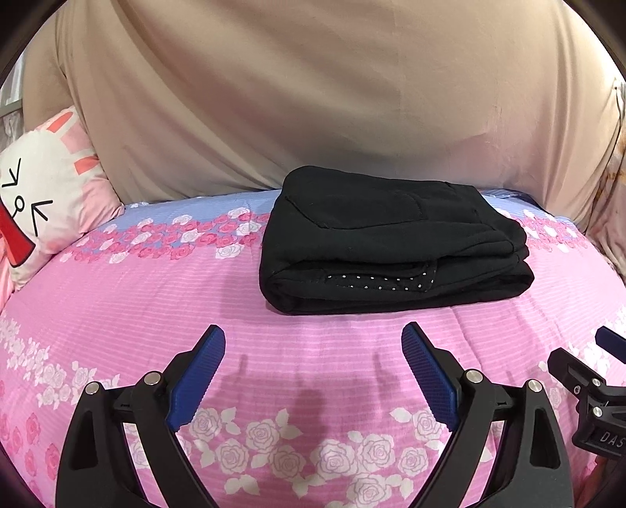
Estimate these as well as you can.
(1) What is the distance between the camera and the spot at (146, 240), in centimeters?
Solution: Somewhere near 32.1 centimeters.
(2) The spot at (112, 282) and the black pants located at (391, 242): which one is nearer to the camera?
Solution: The black pants located at (391, 242) is closest.
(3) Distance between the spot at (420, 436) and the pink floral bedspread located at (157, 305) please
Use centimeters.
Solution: roughly 27.6 centimeters
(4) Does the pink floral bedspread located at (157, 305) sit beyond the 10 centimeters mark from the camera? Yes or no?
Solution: yes
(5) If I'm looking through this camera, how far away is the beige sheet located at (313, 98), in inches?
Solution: It's about 10.3 inches away.
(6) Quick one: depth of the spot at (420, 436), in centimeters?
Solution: The depth is 12.7 centimeters.
